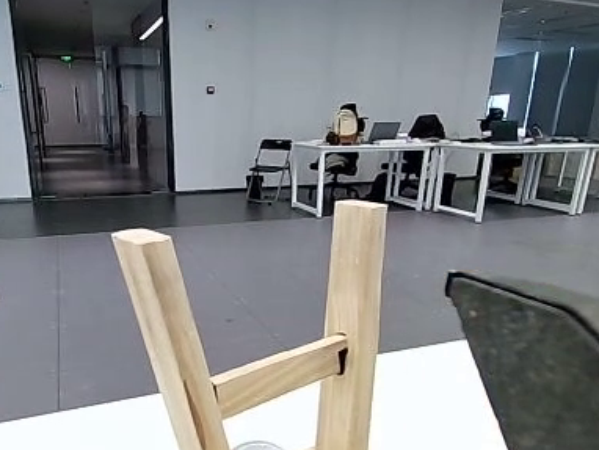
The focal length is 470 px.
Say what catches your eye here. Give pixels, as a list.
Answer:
- small green lit sign (66, 58)

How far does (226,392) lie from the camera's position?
256 mm

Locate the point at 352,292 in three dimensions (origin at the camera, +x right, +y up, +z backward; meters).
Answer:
(0.033, -0.043, -0.303)

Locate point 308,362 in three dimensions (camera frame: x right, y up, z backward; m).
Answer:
(0.005, -0.087, -0.293)

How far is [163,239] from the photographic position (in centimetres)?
22.5

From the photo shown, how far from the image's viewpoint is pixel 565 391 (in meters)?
0.073

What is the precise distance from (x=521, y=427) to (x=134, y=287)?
18.9cm

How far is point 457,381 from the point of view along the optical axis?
57.7 cm

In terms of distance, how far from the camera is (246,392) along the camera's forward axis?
26.5cm

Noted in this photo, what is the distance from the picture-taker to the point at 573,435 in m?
0.072

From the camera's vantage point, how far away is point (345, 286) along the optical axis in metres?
0.305

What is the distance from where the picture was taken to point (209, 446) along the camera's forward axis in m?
0.242
